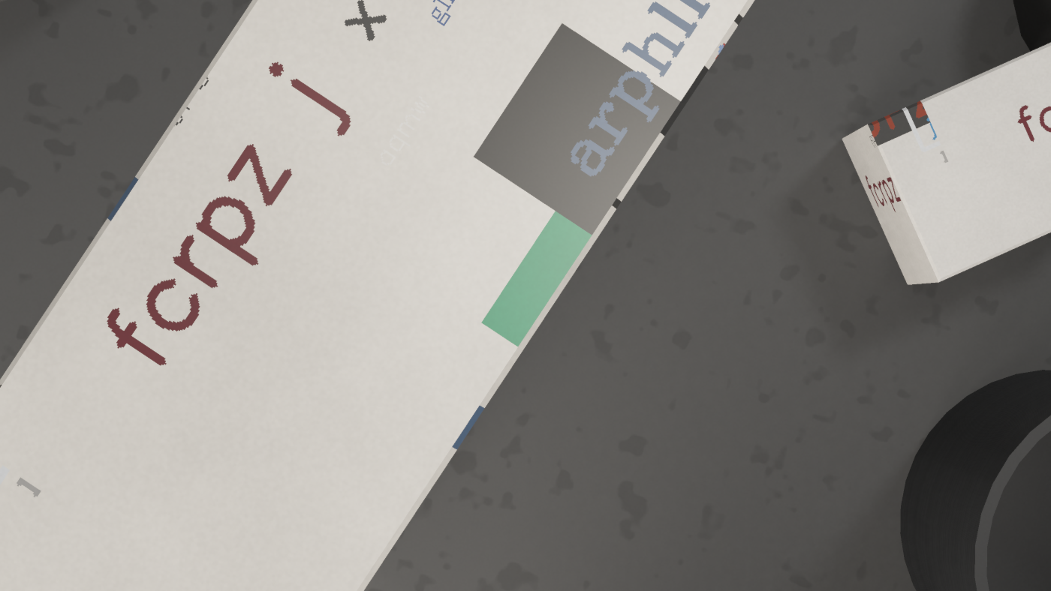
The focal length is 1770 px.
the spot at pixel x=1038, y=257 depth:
528 mm
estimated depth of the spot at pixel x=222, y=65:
239 mm
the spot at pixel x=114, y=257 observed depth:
239 mm
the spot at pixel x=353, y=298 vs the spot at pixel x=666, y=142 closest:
the spot at pixel x=353, y=298
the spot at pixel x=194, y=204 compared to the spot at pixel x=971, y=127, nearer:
the spot at pixel x=194, y=204
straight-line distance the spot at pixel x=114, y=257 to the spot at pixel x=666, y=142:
308 mm
